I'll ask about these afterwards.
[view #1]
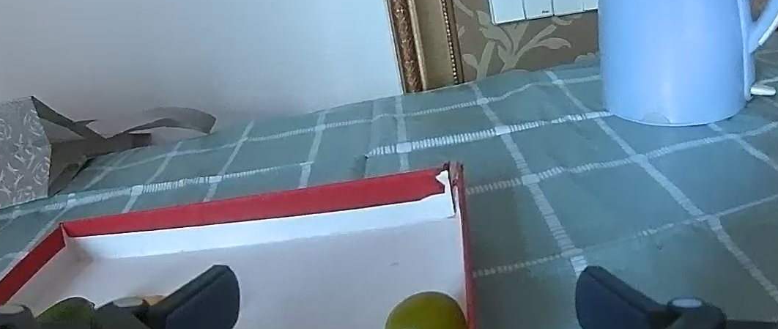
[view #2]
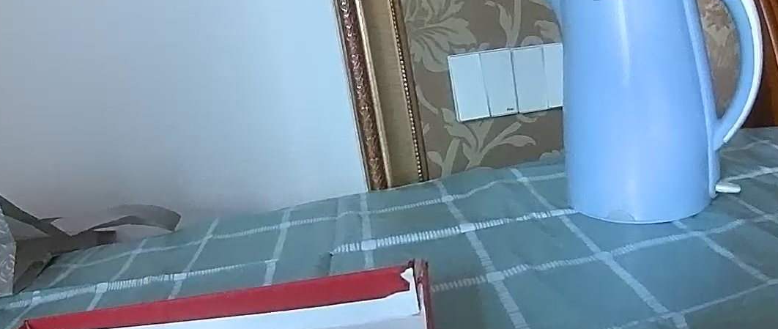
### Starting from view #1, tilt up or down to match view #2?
up

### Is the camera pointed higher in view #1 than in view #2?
no

